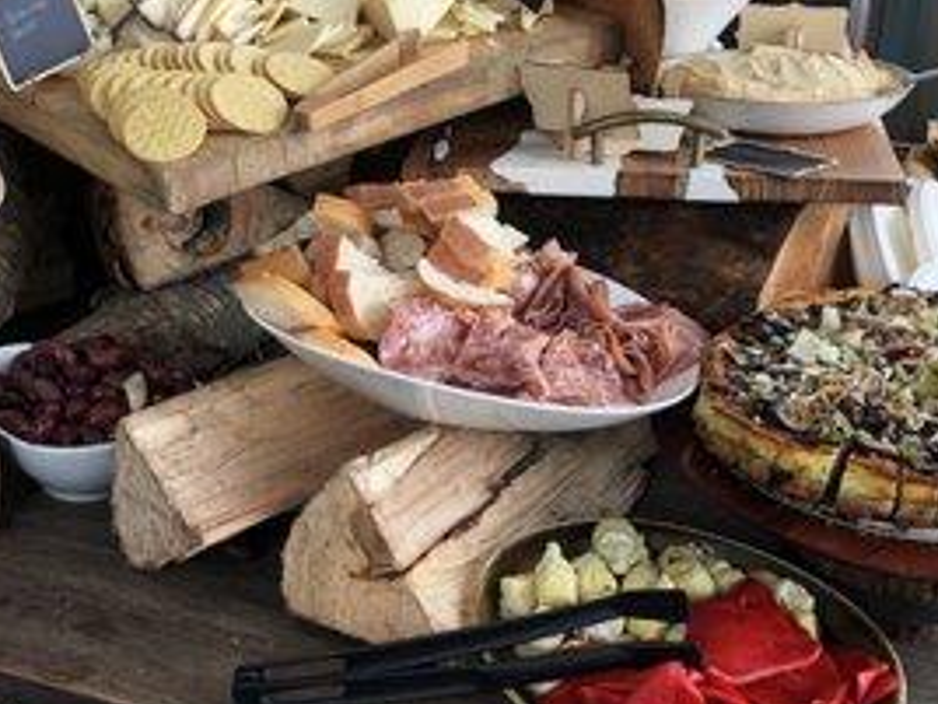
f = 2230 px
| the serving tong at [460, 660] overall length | 25 centimeters |
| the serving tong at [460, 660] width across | 3 centimeters |
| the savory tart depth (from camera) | 123 centimeters |
